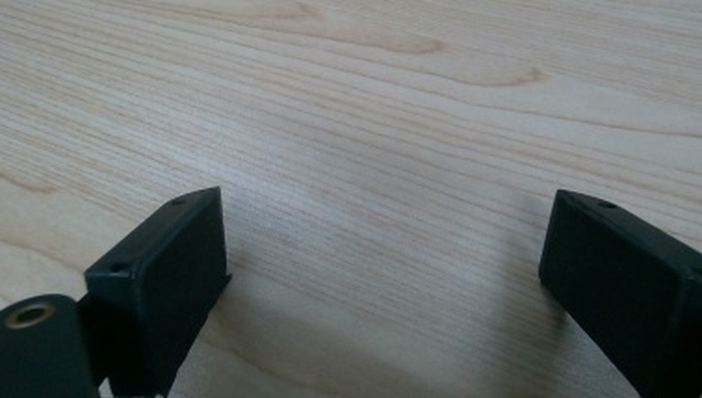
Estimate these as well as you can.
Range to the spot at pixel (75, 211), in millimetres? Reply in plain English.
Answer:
The spot at pixel (75, 211) is at a depth of 108 mm.
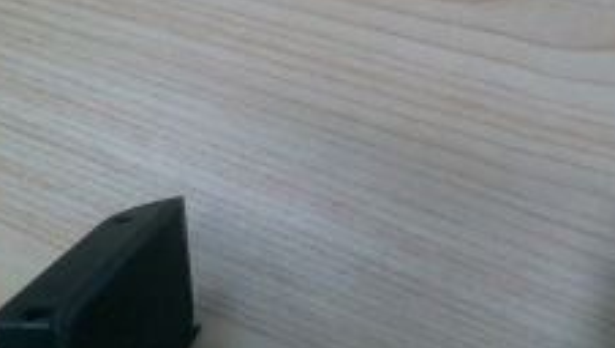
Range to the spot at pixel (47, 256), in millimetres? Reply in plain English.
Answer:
The spot at pixel (47, 256) is at a depth of 111 mm.
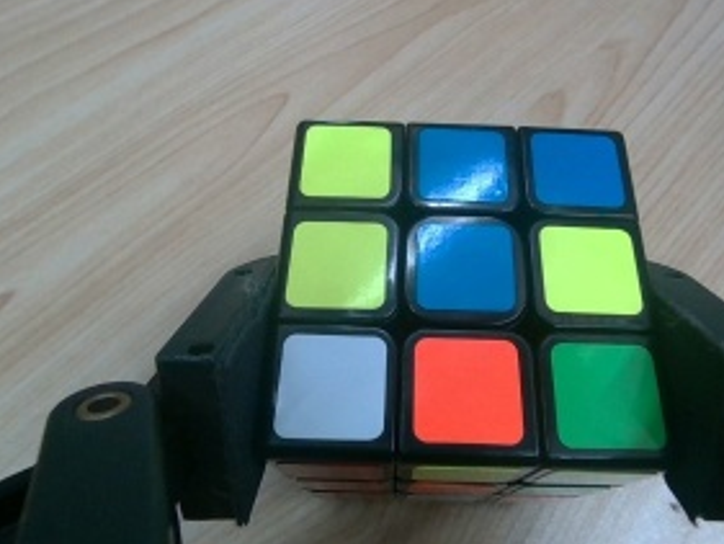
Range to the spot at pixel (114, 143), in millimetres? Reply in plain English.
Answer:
The spot at pixel (114, 143) is at a depth of 176 mm.
